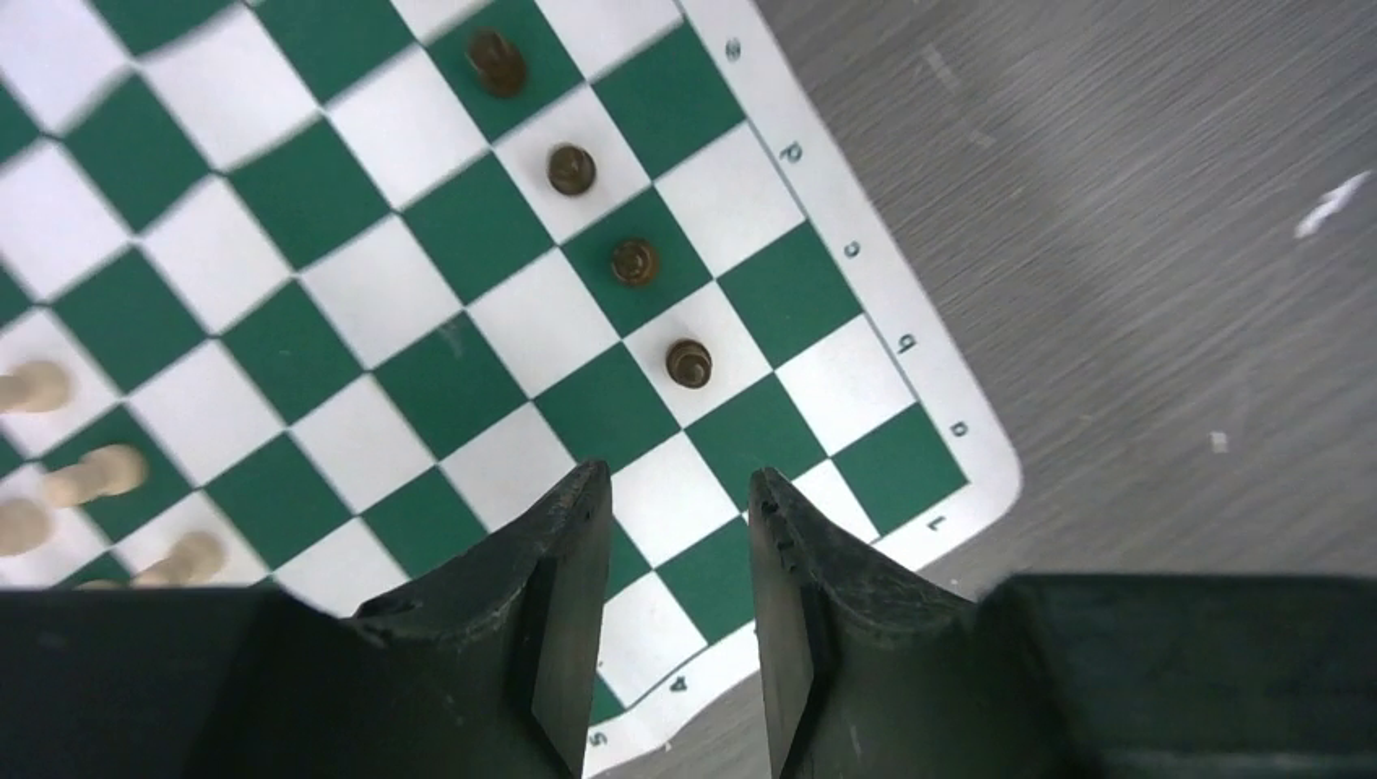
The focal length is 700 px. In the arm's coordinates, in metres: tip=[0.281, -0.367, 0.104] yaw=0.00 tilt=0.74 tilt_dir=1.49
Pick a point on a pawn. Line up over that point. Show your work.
Pawn: pixel (112, 469)
Spot straight below the gripper: (660, 410)
Error right in the picture ≈ -0.174 m
Error up in the picture ≈ -0.016 m
Picture right, in the arm's axes = (cos(yaw), sin(yaw)) = (cos(0.00), sin(0.00)) = (1.000, 0.000)
Picture up, in the arm's axes = (-sin(yaw), cos(yaw)) = (0.000, 1.000)
Move = error right * picture right + error up * picture up = -0.174 * (1.000, 0.000) + (-0.016) * (0.000, 1.000) = (-0.174, -0.016) m
Goal = tip + move = (0.281, -0.367) + (-0.174, -0.016) = (0.107, -0.383) m
Length of the move = sqrt((-0.174)^2 + (-0.016)^2) = 0.175 m
Lined up before moving (within 0.02 m)? 0.175 >= 0.02, so no
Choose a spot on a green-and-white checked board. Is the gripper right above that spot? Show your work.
Green-and-white checked board: pixel (327, 307)
Spot straight below the gripper: (660, 410)
Error right in the picture ≈ -0.108 m
Error up in the picture ≈ 0.035 m
Picture right, in the arm's axes = (cos(yaw), sin(yaw)) = (cos(0.00), sin(0.00)) = (1.000, 0.000)
Picture up, in the arm's axes = (-sin(yaw), cos(yaw)) = (0.000, 1.000)
Move = error right * picture right + error up * picture up = -0.108 * (1.000, 0.000) + 0.035 * (0.000, 1.000) = (-0.108, 0.035) m
Goal = tip + move = (0.281, -0.367) + (-0.108, 0.035) = (0.173, -0.332) m
Length of the move = sqrt((-0.108)^2 + 0.035^2) = 0.114 m
Lined up (within 0.02 m)? 0.114 >= 0.02, so no
